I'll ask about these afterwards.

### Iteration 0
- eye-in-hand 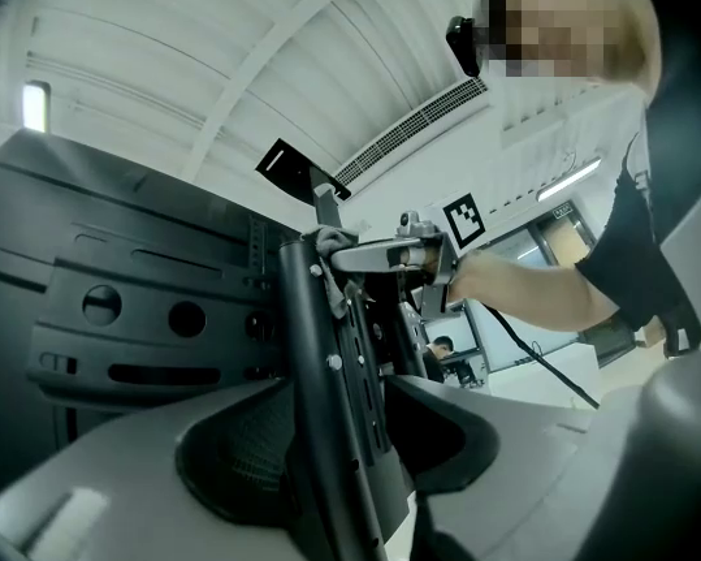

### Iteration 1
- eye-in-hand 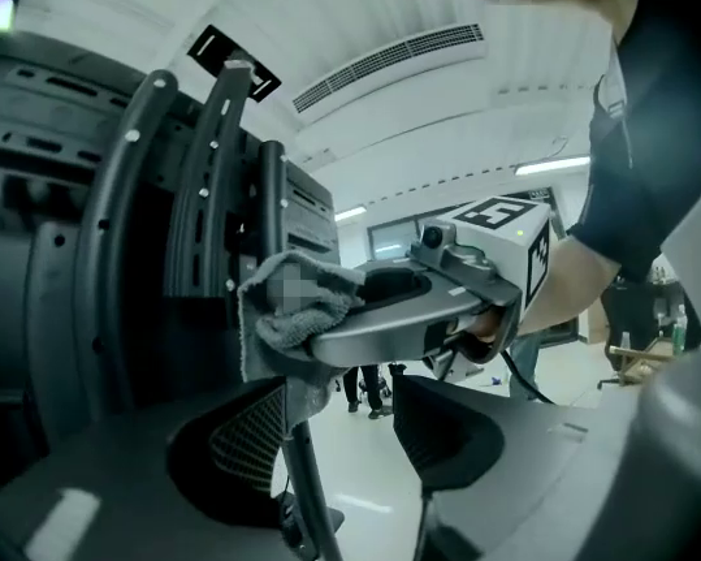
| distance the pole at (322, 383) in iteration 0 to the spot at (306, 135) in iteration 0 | 166.2 centimeters |
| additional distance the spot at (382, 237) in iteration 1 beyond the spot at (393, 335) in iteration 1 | 379.2 centimeters |
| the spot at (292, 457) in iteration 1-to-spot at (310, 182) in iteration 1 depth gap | 44.0 centimeters |
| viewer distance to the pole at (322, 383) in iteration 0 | 15.3 centimeters |
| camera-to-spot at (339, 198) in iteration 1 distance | 321.5 centimeters |
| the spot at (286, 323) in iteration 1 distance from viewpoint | 10.2 centimeters |
